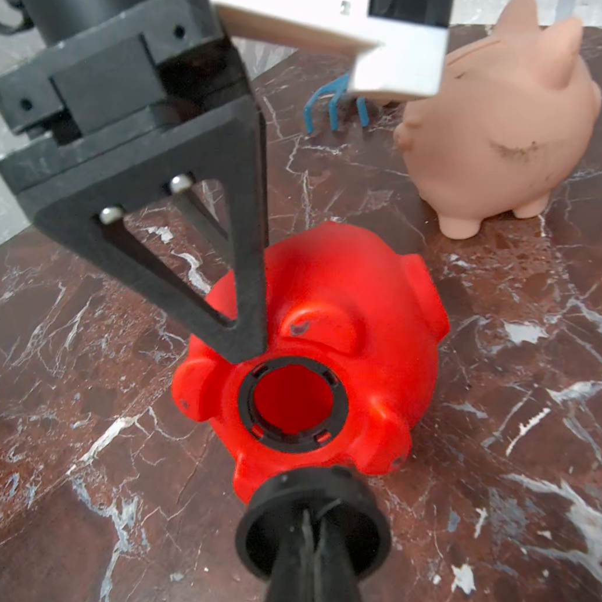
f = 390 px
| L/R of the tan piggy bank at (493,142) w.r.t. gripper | Right. |
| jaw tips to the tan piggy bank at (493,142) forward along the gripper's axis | 17.9 centimeters. |
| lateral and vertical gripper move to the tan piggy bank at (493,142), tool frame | Right: 10.4 centimeters, then up: 6.5 centimeters. |
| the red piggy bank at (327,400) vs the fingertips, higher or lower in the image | Higher. |
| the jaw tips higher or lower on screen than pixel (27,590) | Higher. |
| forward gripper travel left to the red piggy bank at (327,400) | 6.7 centimeters. |
